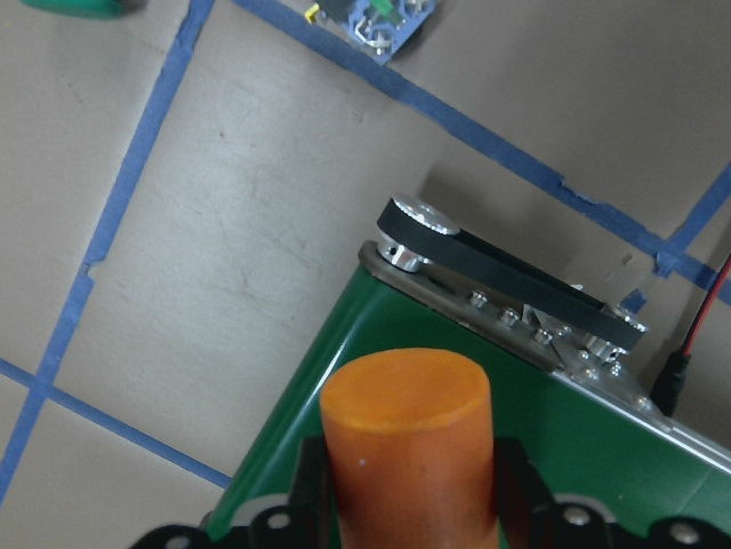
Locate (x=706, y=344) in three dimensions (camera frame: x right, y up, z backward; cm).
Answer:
(16.8, -3.6, -26.3)

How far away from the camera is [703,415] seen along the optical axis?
10.87 inches

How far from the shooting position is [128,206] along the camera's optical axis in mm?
264

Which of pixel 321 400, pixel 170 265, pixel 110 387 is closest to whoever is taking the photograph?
pixel 321 400

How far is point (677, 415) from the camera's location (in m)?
0.277

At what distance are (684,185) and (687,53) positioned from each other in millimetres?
57

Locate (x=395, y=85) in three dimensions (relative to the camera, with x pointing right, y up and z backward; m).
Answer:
(0.011, 0.084, -0.235)

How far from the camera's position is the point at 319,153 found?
0.247m

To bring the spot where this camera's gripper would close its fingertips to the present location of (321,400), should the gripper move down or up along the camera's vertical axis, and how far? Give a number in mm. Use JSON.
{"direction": "up", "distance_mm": 22}

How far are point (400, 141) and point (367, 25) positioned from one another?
0.052 meters

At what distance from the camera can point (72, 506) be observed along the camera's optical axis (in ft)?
1.087

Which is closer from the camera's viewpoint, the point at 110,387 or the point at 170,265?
the point at 170,265

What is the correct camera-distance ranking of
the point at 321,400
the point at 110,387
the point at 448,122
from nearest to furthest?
the point at 321,400 → the point at 448,122 → the point at 110,387

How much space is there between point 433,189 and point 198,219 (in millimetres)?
117

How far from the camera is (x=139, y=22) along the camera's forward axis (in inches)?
9.24

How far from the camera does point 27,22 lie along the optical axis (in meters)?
0.238

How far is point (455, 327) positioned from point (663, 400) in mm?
149

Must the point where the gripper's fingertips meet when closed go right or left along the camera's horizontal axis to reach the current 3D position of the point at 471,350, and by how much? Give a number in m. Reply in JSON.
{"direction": "right", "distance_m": 0.025}

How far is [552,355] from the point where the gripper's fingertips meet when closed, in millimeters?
73

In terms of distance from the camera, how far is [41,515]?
336 mm

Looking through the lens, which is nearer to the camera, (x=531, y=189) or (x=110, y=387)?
(x=531, y=189)

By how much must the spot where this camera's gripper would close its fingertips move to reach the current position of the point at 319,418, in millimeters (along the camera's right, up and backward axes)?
(-32, 2, -46)

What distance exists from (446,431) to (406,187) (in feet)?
0.459

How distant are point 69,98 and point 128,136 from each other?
0.104ft

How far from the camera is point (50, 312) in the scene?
0.944ft

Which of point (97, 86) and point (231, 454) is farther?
point (231, 454)

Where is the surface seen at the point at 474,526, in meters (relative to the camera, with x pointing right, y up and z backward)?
(0.028, -0.067, -0.141)
